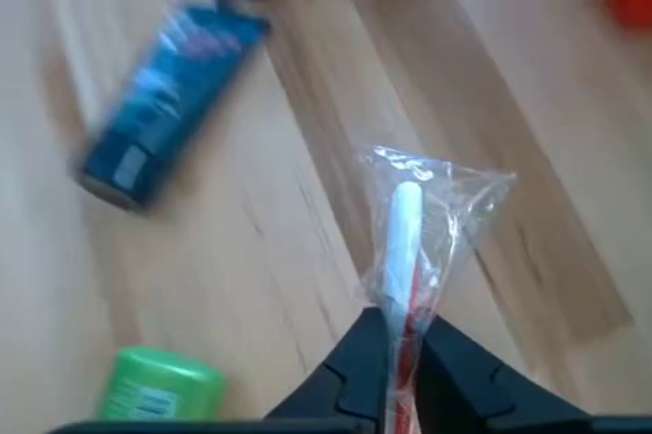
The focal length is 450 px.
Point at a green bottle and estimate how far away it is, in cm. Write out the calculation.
Position in the image: (164, 386)
Edge pixels: (109, 383), (224, 383)
Span in the image = 224 - 109 = 115 px
True span ≈ 3.7 cm
Distance = focal length × true span / span in the image = 450 × 3.7 / 115 = 14.5 cm
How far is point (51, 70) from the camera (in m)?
0.204
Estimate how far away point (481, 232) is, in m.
0.172
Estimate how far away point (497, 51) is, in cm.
18.9
